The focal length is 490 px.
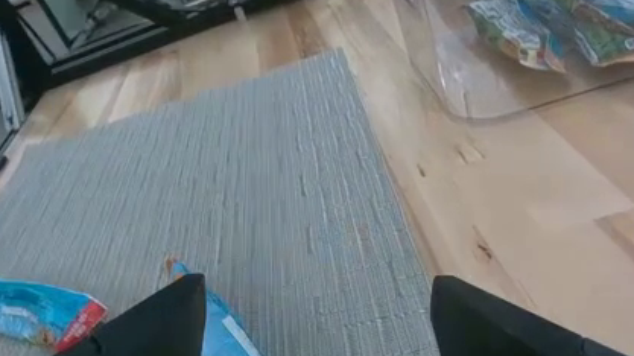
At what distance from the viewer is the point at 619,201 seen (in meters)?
0.26

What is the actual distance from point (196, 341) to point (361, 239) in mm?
201

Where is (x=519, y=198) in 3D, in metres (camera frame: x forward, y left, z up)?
(0.282, -0.111, -0.012)

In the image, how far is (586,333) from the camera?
0.689ft

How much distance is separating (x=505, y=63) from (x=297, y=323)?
0.718 ft

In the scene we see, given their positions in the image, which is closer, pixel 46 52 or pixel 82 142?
pixel 82 142

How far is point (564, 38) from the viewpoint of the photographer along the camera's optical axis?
0.34m

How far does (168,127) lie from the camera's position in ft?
1.56

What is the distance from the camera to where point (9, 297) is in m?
0.30

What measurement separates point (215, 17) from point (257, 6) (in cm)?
6.1

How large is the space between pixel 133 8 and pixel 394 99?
44.1 cm

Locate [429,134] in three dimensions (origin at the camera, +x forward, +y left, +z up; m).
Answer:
(0.352, -0.077, 0.029)

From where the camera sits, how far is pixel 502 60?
0.34 metres

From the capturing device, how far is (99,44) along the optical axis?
0.70m

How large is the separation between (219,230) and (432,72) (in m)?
0.19

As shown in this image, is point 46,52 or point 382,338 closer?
point 382,338

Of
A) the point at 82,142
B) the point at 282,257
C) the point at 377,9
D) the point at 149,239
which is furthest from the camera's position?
the point at 377,9

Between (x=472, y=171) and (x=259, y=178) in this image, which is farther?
(x=259, y=178)

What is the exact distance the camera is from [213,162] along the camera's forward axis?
401 mm

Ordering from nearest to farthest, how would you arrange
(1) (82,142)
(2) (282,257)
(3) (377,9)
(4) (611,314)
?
1. (4) (611,314)
2. (2) (282,257)
3. (1) (82,142)
4. (3) (377,9)

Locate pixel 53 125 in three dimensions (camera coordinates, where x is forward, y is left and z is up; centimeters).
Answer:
(56.5, 31.4, 6.3)

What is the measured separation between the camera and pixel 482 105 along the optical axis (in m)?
0.35

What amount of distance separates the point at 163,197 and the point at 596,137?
29.7 cm
